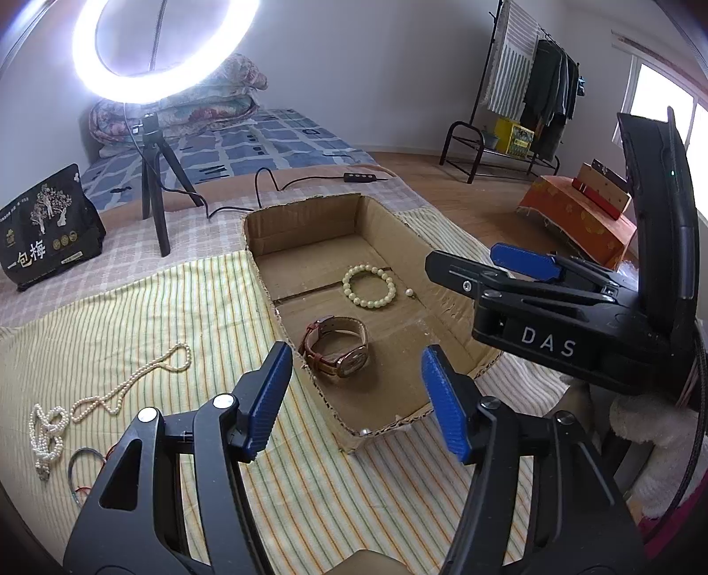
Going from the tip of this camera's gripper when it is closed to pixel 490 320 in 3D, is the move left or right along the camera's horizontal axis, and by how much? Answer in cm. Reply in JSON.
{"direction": "right", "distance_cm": 5.0}

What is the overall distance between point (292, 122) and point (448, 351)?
1140mm

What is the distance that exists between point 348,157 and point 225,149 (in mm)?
370

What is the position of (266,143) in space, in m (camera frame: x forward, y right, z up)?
(0.732, -0.272, 0.414)

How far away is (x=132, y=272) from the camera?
0.890ft

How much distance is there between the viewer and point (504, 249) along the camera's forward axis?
7.21 inches

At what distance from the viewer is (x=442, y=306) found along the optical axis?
0.919ft

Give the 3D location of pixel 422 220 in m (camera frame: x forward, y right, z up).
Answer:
(0.442, 0.113, 0.098)

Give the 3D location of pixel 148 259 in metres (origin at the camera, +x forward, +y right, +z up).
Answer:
(0.295, -0.284, 0.027)

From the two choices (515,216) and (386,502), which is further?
(515,216)

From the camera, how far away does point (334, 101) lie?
1405 mm

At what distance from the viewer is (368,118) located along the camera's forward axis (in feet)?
5.184

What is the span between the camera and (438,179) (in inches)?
62.17

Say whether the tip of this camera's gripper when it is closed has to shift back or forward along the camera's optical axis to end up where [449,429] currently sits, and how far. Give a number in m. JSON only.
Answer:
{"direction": "back", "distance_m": 0.057}

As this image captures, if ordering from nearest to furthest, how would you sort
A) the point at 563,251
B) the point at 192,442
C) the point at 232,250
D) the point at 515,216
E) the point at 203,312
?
the point at 192,442 → the point at 203,312 → the point at 232,250 → the point at 563,251 → the point at 515,216

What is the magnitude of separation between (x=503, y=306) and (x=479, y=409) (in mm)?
36

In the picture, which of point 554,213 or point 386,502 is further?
point 554,213

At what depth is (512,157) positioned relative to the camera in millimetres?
1761

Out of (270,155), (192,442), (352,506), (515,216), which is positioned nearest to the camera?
(192,442)

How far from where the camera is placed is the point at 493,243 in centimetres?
111.4

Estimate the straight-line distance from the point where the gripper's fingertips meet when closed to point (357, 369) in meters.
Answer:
0.101

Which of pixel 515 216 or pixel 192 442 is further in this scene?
pixel 515 216

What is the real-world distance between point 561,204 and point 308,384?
5.311 ft

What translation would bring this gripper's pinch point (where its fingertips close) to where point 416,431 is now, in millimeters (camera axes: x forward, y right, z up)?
(68, 51, -92)

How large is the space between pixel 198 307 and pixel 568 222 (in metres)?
1.662

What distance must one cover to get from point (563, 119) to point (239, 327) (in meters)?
2.494

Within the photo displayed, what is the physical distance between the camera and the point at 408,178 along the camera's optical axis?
4.918 feet
